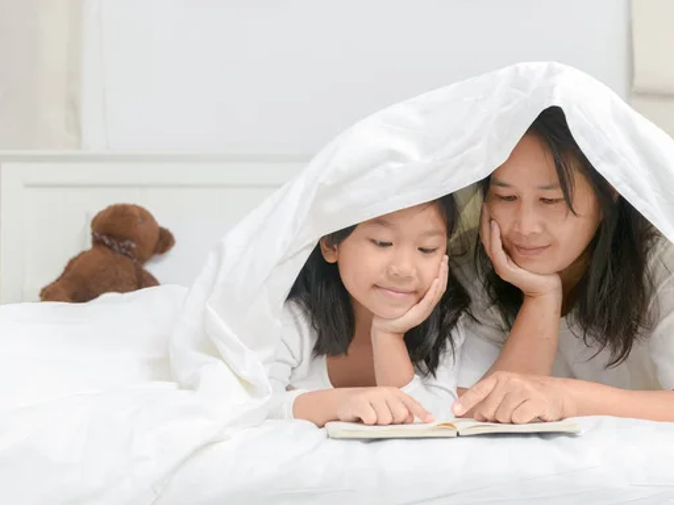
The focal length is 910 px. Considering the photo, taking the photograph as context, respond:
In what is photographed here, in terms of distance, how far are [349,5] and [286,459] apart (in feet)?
5.30

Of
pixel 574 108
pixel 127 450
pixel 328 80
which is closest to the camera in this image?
pixel 127 450

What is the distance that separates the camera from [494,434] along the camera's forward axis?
3.51ft

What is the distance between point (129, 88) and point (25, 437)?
1529 mm

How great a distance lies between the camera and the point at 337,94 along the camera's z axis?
7.77 ft

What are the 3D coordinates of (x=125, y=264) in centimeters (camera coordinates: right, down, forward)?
(-50, 3, 218)

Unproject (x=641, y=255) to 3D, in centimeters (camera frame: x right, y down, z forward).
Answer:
(48, 1, 142)

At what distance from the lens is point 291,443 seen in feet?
3.45

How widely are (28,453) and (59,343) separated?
550mm

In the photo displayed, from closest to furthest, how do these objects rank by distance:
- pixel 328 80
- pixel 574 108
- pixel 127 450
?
pixel 127 450 → pixel 574 108 → pixel 328 80

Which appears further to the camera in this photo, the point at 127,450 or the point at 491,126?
the point at 491,126

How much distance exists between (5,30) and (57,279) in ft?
2.32

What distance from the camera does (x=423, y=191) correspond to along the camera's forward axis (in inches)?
50.5

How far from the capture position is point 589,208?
54.1 inches

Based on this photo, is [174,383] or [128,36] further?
[128,36]

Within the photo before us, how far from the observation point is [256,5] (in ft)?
7.80

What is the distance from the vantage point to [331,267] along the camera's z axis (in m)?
1.53

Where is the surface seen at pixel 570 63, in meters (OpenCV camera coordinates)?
(0.60, -0.49, 2.35)

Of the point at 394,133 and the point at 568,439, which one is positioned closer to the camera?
the point at 568,439

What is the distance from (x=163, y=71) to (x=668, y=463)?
5.79 feet

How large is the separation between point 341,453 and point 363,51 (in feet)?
5.05

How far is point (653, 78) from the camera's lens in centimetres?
228

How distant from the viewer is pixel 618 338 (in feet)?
4.67
